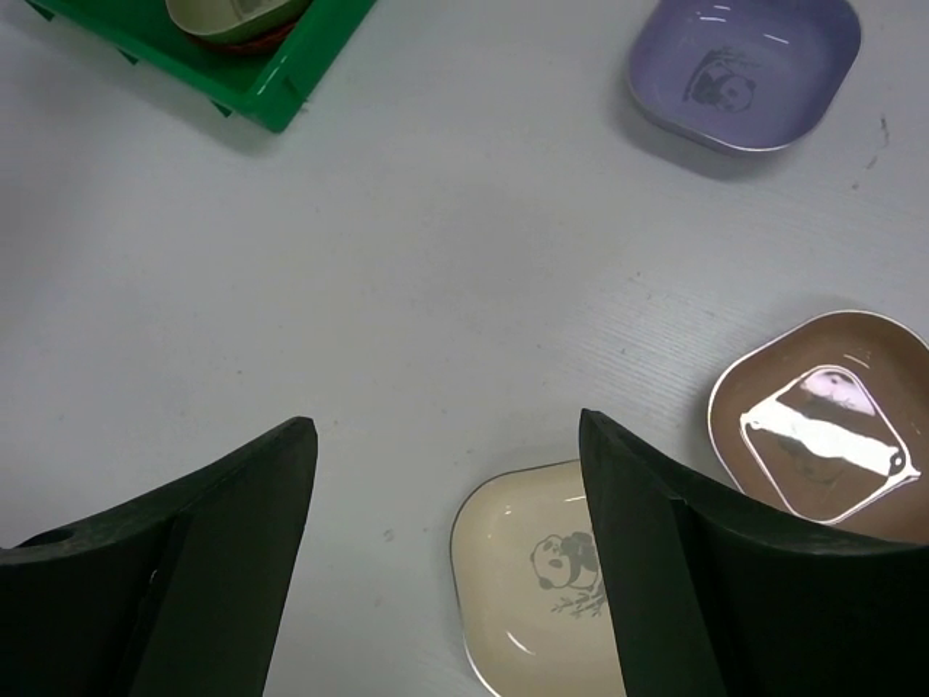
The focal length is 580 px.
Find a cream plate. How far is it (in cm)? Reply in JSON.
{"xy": [533, 606], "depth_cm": 38.0}
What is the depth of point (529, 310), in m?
0.426
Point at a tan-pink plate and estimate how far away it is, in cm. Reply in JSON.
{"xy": [820, 414], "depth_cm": 37.3}
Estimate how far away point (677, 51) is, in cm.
44.4
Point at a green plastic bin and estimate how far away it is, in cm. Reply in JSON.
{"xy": [266, 87], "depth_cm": 43.7}
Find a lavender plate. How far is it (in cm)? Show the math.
Position in the image: (741, 76)
Edge pixels: (629, 76), (845, 76)
Apparent span = 845 − 629 = 216 px
Real span ≈ 14.6 cm
Depth = focal length × real span ÷ apparent span = 580 × 14.6 ÷ 216 = 39.2 cm
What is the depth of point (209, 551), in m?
0.088
